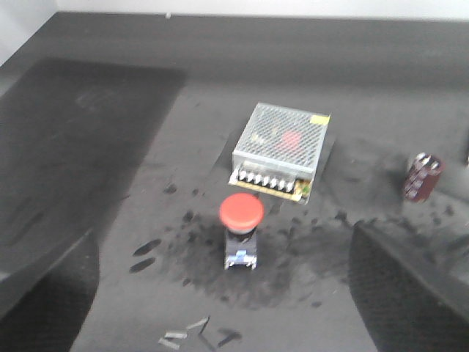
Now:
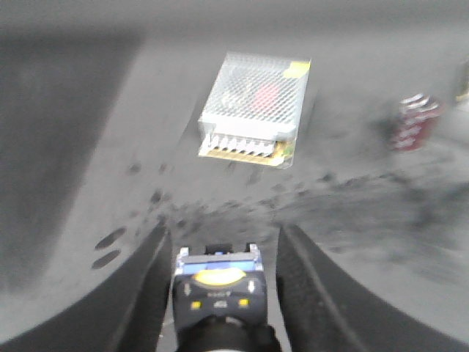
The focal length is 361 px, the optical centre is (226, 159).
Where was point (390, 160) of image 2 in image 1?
[396, 208]
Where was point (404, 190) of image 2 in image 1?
[408, 235]
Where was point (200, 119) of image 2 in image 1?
[233, 152]
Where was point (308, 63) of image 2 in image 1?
[327, 117]
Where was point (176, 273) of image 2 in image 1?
moved
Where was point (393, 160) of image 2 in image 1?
[399, 207]
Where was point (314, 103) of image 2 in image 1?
[332, 150]
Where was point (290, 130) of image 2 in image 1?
[309, 172]
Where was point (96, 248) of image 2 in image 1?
[134, 255]
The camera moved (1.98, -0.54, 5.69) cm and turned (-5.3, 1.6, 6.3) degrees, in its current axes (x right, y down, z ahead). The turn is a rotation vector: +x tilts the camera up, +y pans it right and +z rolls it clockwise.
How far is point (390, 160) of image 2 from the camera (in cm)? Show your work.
Match in image 1: (396, 208)
Lens distortion: small
With the camera's turn undone = (396, 208) rotated by (5.3, -1.6, -6.3) degrees = (385, 156)
Disparity in x = 385 - 390 = -5 px, too small to triangulate
Depth by eye ≈ 37.4 cm
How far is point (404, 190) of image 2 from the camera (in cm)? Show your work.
Match in image 1: (408, 235)
Lens distortion: small
With the camera's turn undone = (408, 235) rotated by (5.3, -1.6, -6.3) degrees = (399, 181)
Disparity in y = 181 - 190 = -9 px, too small to triangulate
Depth by eye ≈ 34.8 cm
